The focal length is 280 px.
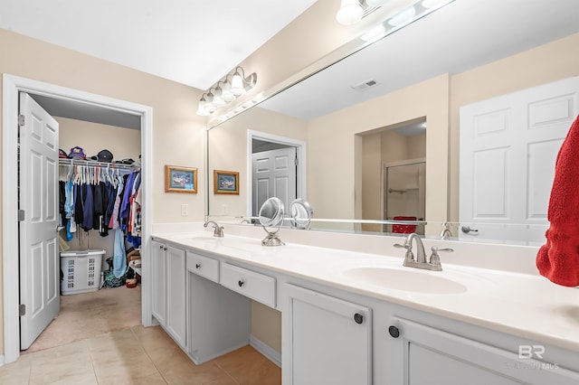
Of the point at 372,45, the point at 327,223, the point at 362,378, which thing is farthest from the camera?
the point at 327,223

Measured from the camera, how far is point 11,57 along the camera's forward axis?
192cm

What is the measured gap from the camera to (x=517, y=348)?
21.7 inches

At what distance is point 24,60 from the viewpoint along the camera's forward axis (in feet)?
6.48

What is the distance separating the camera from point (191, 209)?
8.93ft

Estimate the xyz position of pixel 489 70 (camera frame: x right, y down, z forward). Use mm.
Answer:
(753, -457, 1038)

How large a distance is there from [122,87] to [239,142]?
1.11 m

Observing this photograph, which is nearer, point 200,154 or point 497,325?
point 497,325

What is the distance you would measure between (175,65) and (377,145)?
1.95 m

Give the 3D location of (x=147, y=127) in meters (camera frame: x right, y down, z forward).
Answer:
(-1.28, -0.58, 2.49)

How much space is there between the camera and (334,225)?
1.66 meters

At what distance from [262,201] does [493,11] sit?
5.52ft

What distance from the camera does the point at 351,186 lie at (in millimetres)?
1549

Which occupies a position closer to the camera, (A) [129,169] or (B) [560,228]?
(B) [560,228]

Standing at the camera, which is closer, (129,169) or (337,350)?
(337,350)

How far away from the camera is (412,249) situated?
1.21 m

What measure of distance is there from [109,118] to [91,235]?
1657 mm

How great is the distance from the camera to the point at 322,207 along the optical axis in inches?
67.8

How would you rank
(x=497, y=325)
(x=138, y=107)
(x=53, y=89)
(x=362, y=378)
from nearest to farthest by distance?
(x=497, y=325) < (x=362, y=378) < (x=53, y=89) < (x=138, y=107)

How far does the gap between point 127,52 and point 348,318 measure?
8.26 ft

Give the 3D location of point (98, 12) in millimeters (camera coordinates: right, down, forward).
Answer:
(-1223, -1153, 1765)

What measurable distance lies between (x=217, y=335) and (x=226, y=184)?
1273 mm

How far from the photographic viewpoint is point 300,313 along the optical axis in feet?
3.31
